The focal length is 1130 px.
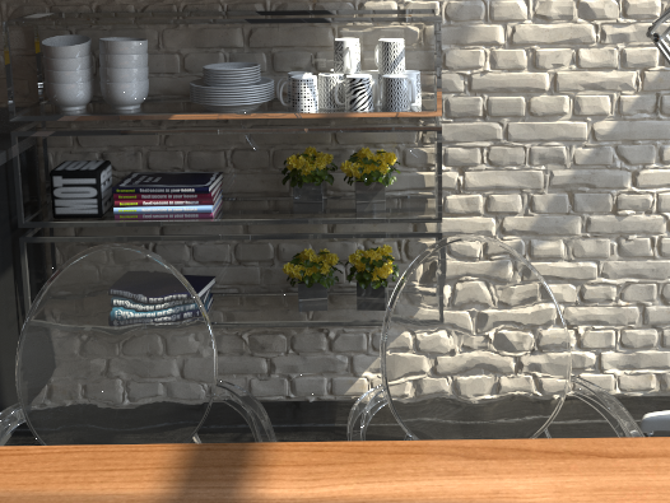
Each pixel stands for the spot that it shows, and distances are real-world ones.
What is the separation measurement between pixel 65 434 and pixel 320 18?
4.77ft

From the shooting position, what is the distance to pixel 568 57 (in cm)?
346

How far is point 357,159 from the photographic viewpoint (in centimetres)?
341

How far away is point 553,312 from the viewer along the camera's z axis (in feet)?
7.31

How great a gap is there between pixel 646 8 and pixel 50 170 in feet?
6.38

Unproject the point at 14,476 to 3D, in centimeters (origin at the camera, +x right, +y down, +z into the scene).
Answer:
(-49, 35, 183)

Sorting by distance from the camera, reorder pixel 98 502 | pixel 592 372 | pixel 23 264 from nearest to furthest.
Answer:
pixel 98 502, pixel 23 264, pixel 592 372

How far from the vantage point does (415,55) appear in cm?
346

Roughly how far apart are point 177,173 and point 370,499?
2.02 meters

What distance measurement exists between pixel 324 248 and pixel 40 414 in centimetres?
150

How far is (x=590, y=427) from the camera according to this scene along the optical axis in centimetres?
357

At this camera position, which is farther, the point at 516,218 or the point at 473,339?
the point at 516,218

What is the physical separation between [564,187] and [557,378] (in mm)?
1461

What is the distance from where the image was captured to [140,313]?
2261 mm

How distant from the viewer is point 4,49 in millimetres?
3253

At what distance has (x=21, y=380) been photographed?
2.20 meters

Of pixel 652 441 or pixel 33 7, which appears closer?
pixel 652 441

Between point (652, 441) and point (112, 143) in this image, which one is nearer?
point (652, 441)

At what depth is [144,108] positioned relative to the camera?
11.2 ft

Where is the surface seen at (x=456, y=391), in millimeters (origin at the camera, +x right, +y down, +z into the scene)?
(240, 273, 2237)

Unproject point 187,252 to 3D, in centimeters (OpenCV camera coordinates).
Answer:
(-47, 0, 369)

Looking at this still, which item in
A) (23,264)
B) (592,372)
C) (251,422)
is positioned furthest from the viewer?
(592,372)

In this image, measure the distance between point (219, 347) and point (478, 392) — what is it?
1694mm
